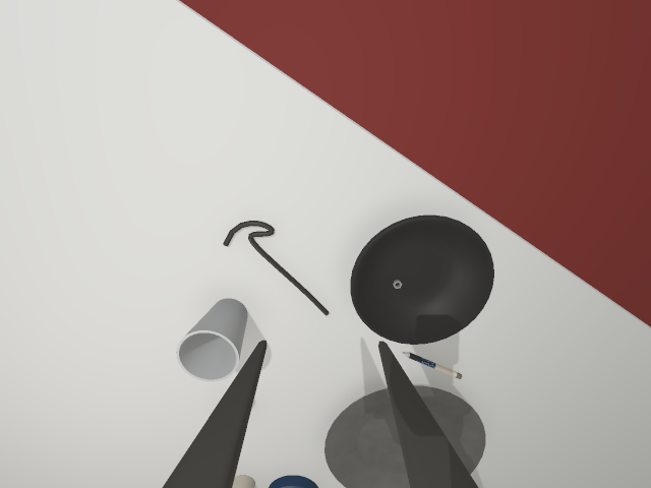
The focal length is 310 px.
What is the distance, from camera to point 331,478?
0.525 metres

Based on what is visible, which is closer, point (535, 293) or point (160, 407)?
point (535, 293)

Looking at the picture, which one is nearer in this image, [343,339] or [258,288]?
[258,288]

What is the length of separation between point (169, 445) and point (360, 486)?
12.37 inches

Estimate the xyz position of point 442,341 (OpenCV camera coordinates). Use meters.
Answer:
(0.163, 0.134, 0.435)

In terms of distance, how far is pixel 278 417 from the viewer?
0.480m

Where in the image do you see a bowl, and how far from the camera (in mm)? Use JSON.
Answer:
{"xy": [427, 276], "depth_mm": 398}

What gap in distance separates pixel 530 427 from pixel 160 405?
56.8cm

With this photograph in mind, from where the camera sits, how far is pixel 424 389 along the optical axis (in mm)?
445

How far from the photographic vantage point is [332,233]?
1.257 feet

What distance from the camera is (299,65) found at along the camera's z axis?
105.7 cm

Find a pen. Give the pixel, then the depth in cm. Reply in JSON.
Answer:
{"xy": [433, 365], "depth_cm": 44.0}

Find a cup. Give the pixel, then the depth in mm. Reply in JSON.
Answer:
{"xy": [211, 348], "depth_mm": 386}

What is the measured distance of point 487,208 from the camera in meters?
1.222

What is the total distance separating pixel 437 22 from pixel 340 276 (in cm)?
103.5

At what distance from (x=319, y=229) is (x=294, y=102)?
0.143m

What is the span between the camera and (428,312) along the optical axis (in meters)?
0.405

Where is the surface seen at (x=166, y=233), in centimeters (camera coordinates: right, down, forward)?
(-19.4, -1.3, 38.2)

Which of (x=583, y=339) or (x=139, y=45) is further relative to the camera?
(x=583, y=339)

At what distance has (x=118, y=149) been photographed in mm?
350

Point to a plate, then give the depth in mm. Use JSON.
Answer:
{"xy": [375, 440], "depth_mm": 492}
